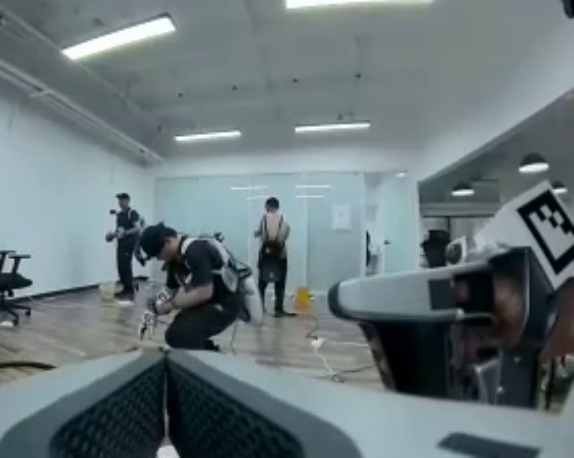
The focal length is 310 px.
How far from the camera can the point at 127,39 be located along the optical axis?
232.4 cm

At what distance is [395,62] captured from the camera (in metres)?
4.932

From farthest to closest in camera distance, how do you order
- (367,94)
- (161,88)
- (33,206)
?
(367,94) > (161,88) > (33,206)

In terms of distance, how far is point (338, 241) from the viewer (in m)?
6.546

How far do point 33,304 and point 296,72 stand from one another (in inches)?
220.97

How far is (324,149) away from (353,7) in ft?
10.895

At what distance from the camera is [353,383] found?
7.798 feet

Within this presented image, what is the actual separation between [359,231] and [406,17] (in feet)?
12.936

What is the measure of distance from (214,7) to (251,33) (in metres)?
0.764

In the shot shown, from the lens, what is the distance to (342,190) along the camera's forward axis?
6611 mm

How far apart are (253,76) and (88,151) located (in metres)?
3.287

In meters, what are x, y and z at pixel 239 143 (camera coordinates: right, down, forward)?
(-0.991, -1.895, 6.685)

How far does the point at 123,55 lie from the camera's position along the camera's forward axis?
3793 mm

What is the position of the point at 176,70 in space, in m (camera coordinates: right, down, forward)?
(-1.707, -2.688, 4.516)

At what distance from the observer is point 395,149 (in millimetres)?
6676

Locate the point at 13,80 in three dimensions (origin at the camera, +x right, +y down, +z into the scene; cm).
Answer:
(-309.3, -178.3, 237.2)

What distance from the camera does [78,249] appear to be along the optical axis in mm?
4325

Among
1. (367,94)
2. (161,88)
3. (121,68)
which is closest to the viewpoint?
(121,68)

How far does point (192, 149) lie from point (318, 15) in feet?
13.555

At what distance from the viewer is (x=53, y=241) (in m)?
3.739

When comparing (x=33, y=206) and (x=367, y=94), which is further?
(x=367, y=94)

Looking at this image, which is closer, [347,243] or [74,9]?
[74,9]
